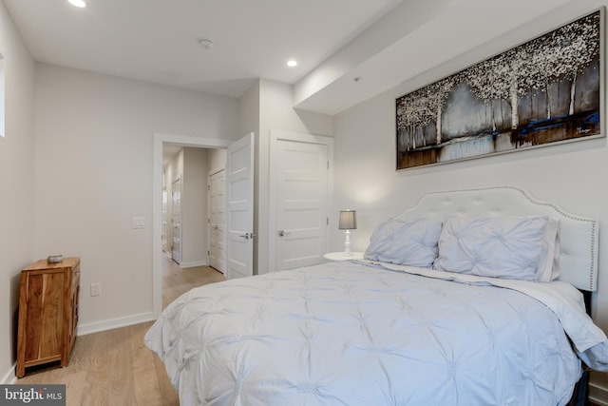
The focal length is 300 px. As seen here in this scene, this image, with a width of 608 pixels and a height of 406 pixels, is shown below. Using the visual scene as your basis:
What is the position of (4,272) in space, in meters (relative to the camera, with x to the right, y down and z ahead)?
(-2.07, 0.48, 2.06)

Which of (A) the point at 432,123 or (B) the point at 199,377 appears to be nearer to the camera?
(B) the point at 199,377

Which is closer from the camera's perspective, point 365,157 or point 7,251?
point 7,251

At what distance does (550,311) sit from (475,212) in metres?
0.97

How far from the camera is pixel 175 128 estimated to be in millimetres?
3535

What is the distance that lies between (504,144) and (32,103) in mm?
4063

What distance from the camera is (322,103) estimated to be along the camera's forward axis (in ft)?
11.3

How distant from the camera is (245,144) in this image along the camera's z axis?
332 centimetres

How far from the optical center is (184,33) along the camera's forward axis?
249 centimetres

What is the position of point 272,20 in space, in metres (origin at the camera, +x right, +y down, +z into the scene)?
(-0.25, -1.43, 2.33)

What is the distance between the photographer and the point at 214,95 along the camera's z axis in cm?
378

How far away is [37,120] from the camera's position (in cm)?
287

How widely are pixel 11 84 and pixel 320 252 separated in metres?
3.21

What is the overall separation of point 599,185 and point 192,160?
20.6ft

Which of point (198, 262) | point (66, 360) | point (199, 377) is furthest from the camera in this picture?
point (198, 262)

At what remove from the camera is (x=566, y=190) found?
1849mm

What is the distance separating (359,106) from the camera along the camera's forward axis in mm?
3465

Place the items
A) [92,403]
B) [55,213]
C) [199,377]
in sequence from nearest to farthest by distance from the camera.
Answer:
[199,377] → [92,403] → [55,213]

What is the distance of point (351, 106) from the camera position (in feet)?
11.7

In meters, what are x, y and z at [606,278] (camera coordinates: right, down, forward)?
(1.73, 0.43, 1.70)

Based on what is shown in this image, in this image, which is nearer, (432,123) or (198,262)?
(432,123)

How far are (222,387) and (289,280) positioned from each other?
3.07ft

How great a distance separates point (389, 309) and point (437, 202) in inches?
60.5
